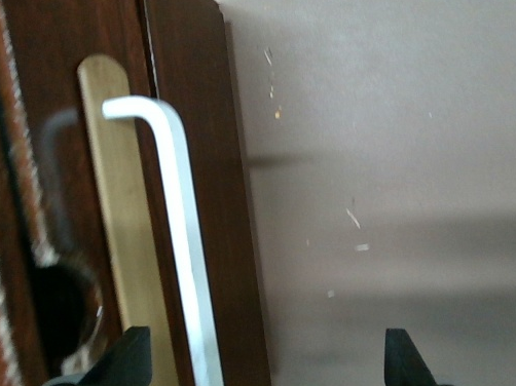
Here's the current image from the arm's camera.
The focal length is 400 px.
[INFO] the white handle at column 159, row 115 side-to-side offset: left 5 centimeters
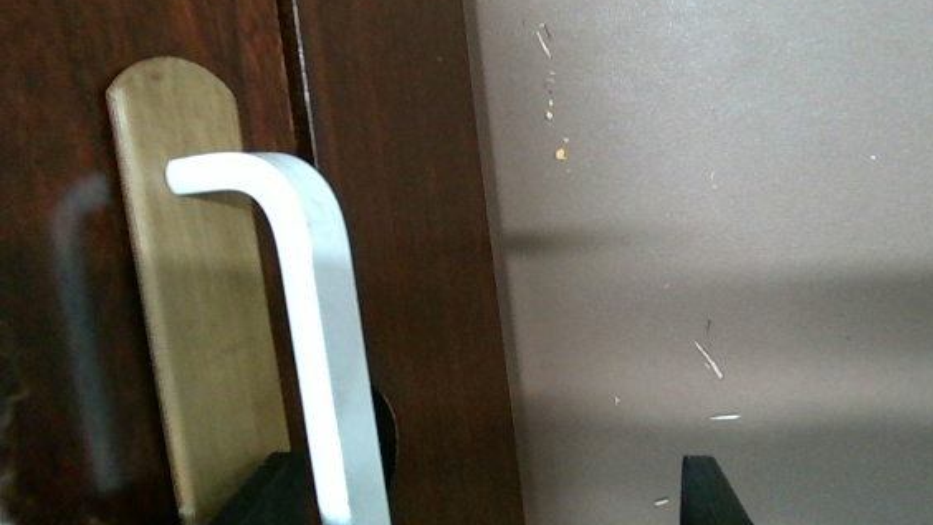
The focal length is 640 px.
[INFO] the white handle at column 295, row 196 side-to-side offset: left 3 centimeters
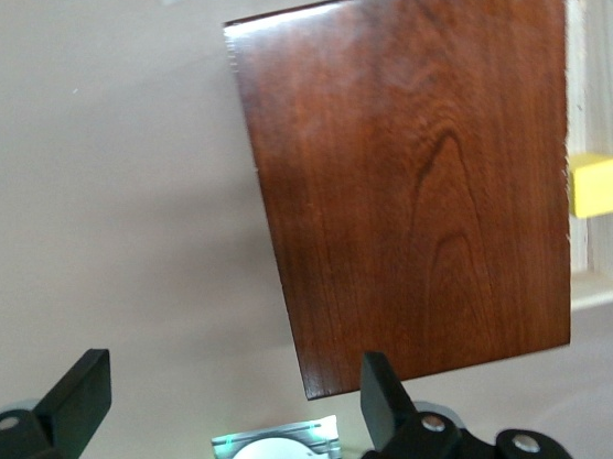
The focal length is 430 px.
[INFO] the yellow block at column 589, row 170 side-to-side offset: right 32 centimeters
